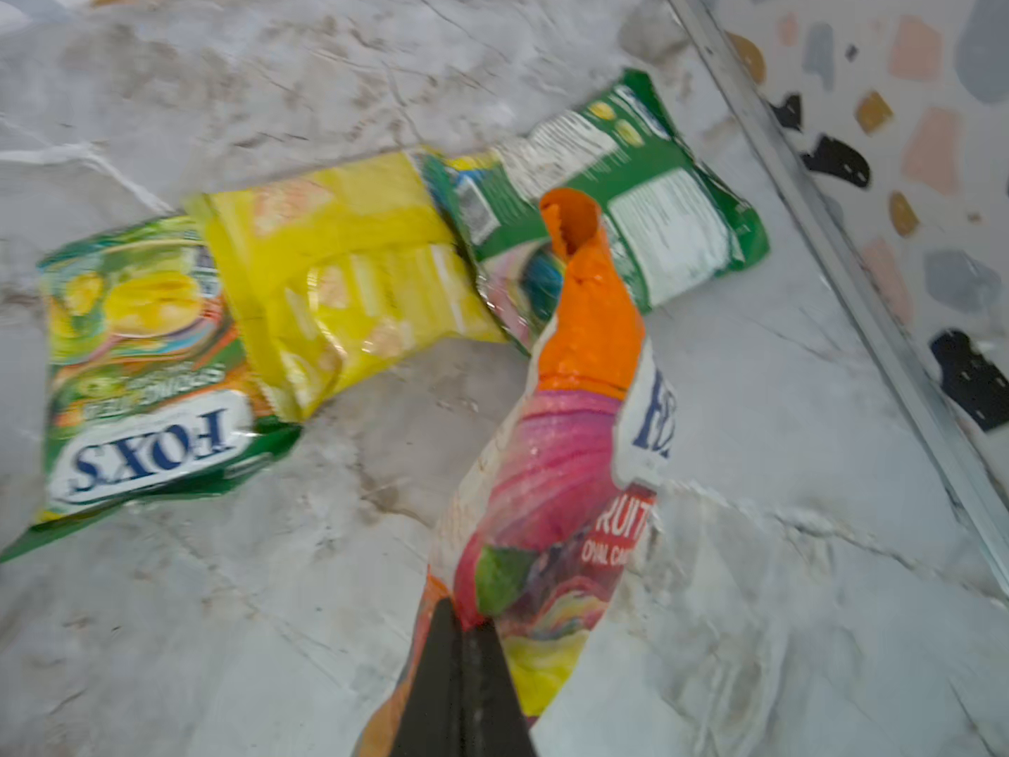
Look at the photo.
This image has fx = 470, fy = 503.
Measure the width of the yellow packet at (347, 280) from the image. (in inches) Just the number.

4.4

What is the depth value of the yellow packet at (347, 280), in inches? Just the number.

8.9

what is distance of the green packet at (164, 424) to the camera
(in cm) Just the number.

22.8

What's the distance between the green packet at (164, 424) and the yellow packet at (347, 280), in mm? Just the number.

109

